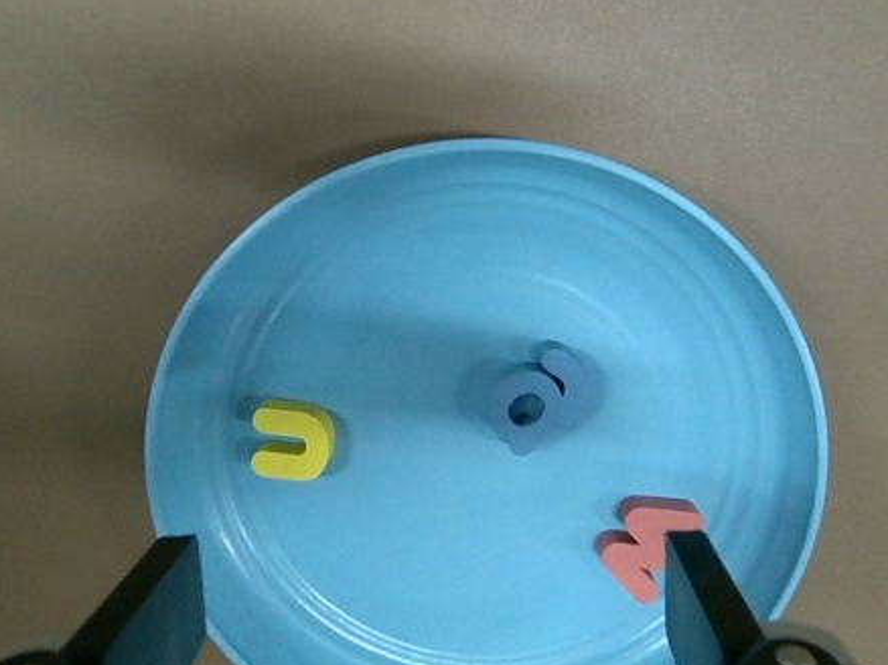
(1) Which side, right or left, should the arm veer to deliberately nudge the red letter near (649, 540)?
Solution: Right
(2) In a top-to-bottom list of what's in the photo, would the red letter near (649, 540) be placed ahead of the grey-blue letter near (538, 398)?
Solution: No
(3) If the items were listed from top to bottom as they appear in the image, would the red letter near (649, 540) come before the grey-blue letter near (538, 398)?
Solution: No
